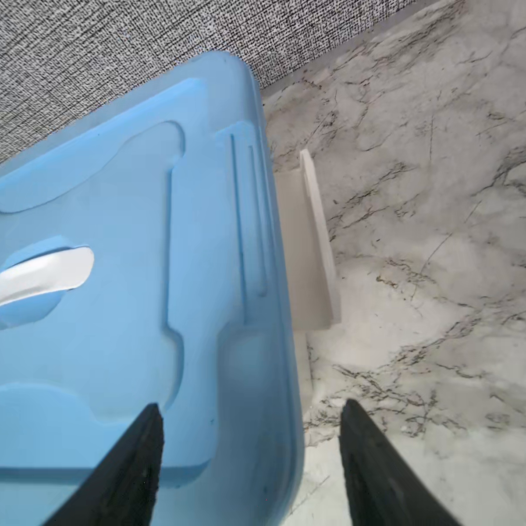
**To keep the white handle located at <57, 271> in view, which half of the photo should you cover, the left or right?**
Right.

**If the image were mistakenly rotated 180 degrees, which side of centre would the blue lid located at <19, 391> land on, left or right?**
Right.

